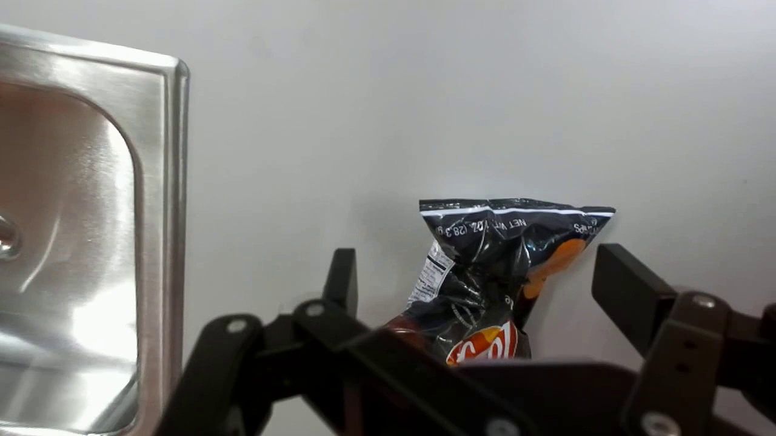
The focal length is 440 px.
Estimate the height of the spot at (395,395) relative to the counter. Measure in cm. 22.4
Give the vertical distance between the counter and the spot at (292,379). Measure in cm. 20.0
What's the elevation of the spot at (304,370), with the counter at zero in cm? 19.9
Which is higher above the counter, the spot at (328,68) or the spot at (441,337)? spot at (441,337)
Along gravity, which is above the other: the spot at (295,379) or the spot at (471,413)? spot at (471,413)
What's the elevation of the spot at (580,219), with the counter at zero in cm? 3.8
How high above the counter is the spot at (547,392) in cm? 22.0
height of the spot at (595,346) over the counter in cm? 0.0
